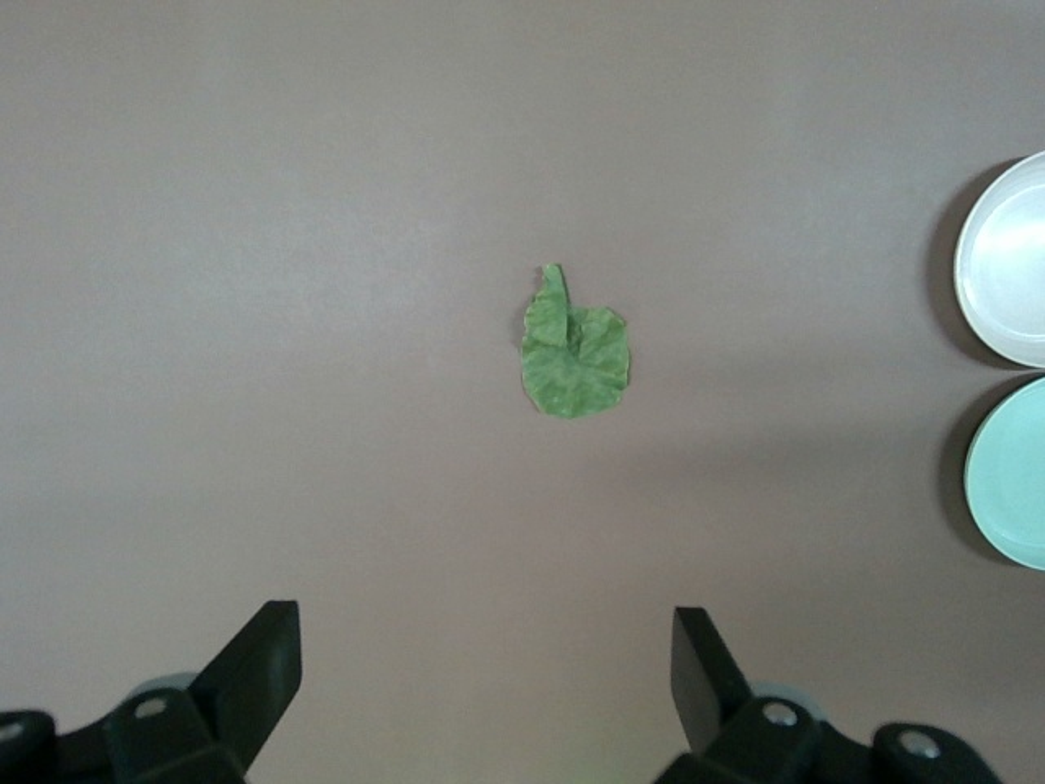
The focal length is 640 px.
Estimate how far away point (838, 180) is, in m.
0.586
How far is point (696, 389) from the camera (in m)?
0.616
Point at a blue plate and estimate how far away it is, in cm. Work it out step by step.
Location: (1006, 453)
Opposite edges: (1004, 400), (1004, 554)
Size in pixels = 554 - 400 = 154 px
Physical size ≈ 15.1 cm
Depth = focal length × physical size / size in pixels = 640 × 15.1 / 154 = 62.8 cm
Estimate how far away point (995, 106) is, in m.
0.574
